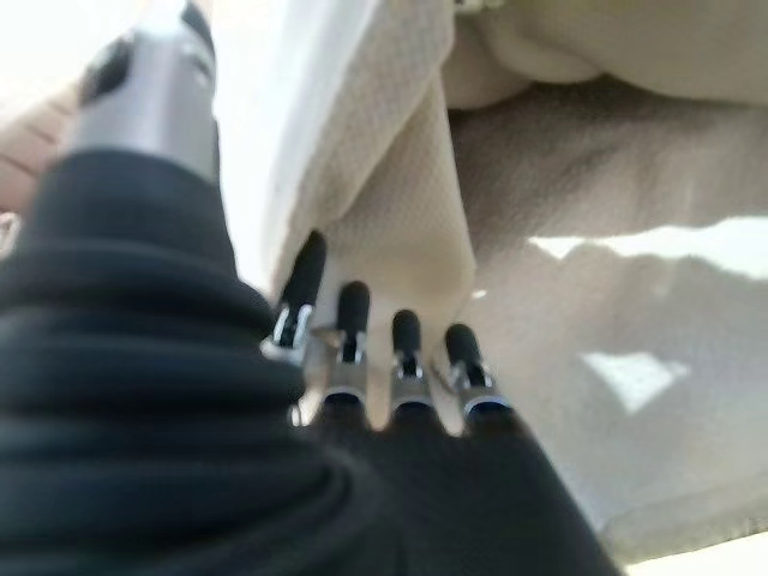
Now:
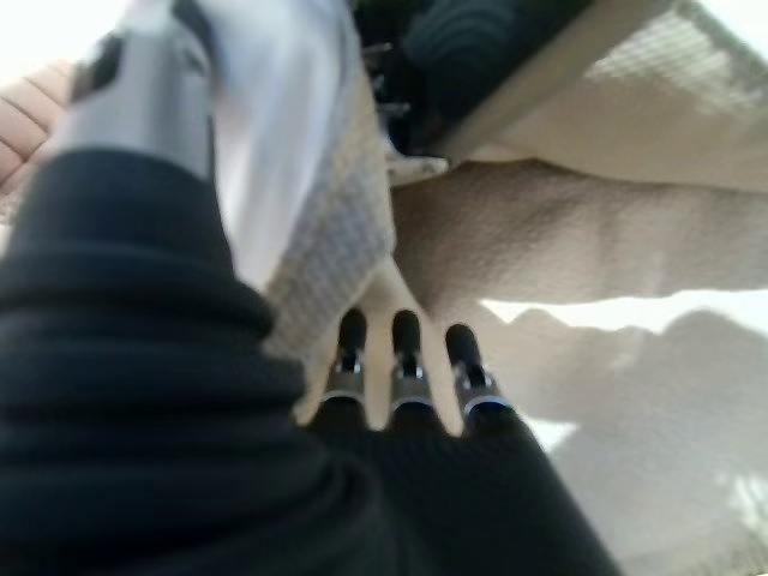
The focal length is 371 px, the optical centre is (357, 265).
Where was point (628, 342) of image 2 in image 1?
[655, 275]
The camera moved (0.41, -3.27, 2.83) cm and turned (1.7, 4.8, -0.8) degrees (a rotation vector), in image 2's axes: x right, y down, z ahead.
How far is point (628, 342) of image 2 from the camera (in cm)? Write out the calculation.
Match in image 1: (655, 275)
Lens distortion: too large to triangulate
Depth ≈ 25.2 cm
